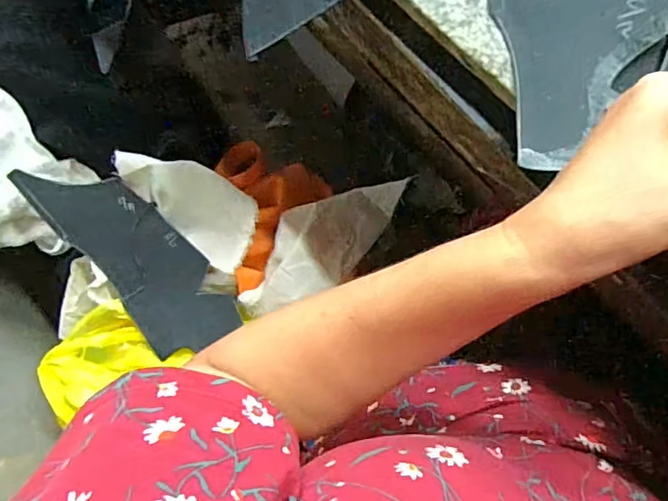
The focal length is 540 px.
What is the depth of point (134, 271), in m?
0.522
